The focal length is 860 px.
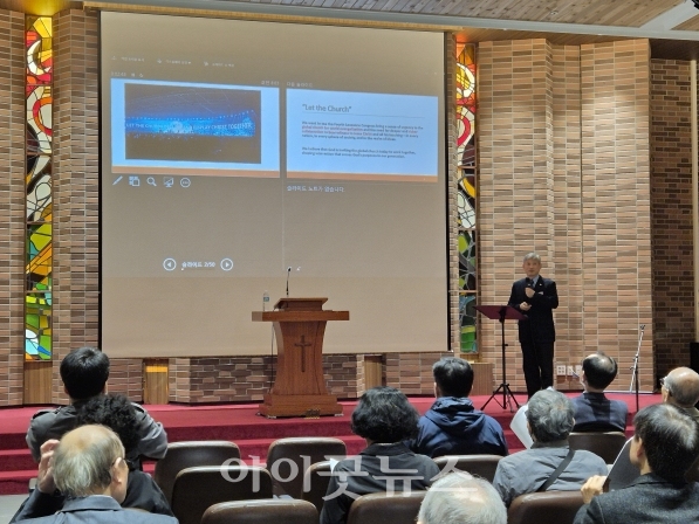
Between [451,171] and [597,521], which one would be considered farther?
[451,171]

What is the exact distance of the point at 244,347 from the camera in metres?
8.14

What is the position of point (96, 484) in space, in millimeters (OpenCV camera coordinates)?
(-615, 543, 2101)

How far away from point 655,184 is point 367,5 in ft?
13.8

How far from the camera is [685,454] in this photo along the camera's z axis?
2.19m

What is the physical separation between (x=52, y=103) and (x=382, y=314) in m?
3.84

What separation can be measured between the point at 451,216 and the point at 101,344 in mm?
3678

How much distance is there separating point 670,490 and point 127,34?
22.6 feet

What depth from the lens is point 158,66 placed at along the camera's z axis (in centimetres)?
790

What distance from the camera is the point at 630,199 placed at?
371 inches

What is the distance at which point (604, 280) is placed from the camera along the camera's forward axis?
9502 millimetres

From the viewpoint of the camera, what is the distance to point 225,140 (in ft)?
26.3

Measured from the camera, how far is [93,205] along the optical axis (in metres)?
8.22

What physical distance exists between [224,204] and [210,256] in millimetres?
514

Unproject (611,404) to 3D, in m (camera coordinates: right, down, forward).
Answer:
(1.39, 0.76, 4.59)

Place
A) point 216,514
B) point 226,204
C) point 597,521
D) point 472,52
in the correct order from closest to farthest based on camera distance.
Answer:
1. point 597,521
2. point 216,514
3. point 226,204
4. point 472,52

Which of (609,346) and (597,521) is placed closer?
(597,521)

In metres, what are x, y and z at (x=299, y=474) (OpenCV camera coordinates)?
(-0.23, 0.96, 3.89)

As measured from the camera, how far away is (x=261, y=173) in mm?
8124

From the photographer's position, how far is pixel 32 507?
2372 mm

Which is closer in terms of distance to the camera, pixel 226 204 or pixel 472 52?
pixel 226 204

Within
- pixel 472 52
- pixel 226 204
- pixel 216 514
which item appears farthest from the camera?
pixel 472 52

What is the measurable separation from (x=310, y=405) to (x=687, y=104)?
6.14m
